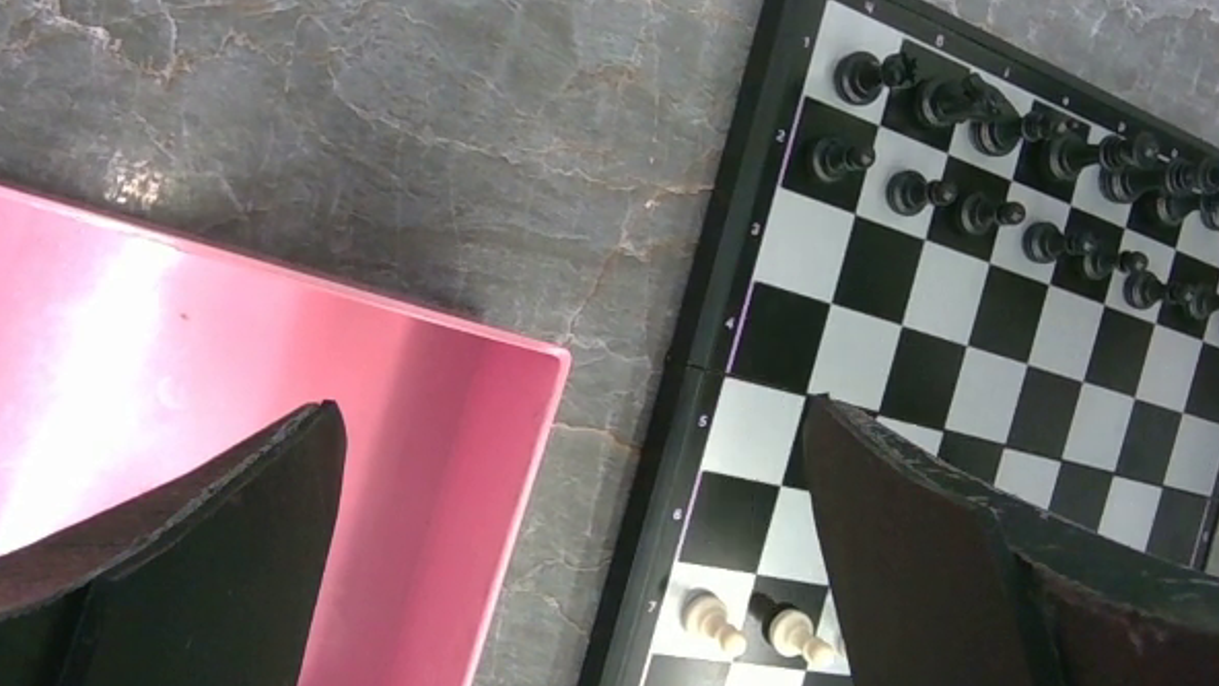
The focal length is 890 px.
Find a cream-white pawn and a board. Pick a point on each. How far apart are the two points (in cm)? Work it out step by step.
Cream-white pawn: at (707, 612), depth ≈ 29.1 cm
Board: at (1069, 392), depth ≈ 34.7 cm
Offset in the image plane ≈ 16.4 cm
Depth offset = 34.7 − 29.1 = 5.6 cm
Total distance = √(offset in the image plane² + depth offset²) = √(16.4² + 5.6²) = 17.3 cm
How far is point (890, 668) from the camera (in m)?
0.111
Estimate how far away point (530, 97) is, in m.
0.276
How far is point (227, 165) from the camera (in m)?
0.247
